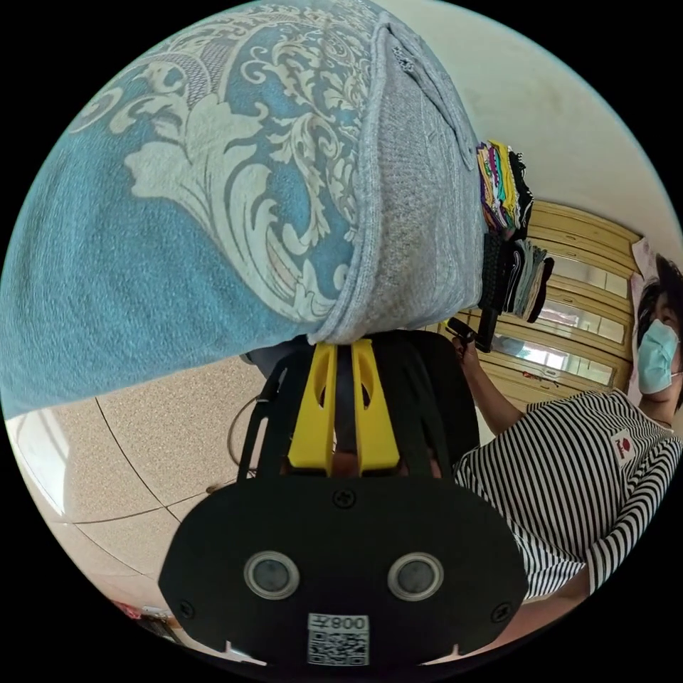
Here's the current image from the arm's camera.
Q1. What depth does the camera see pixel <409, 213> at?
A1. Its depth is about 115 millimeters.

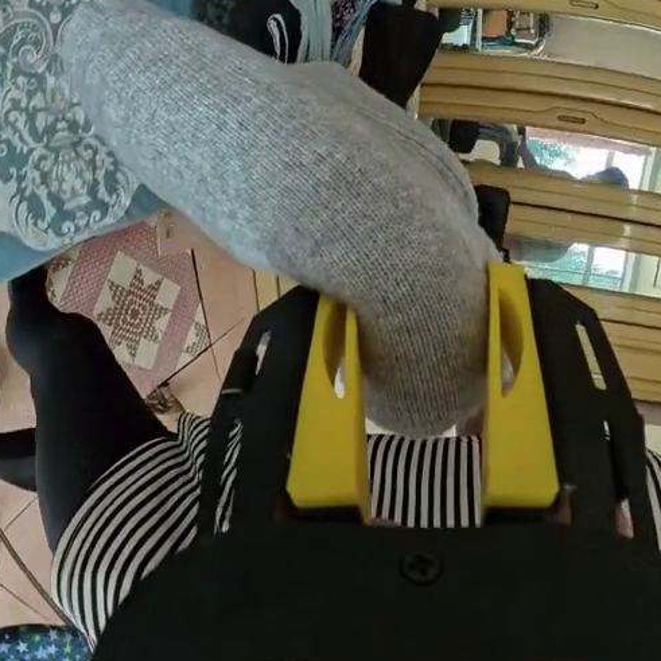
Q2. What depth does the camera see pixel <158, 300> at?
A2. Its depth is about 1166 millimeters.

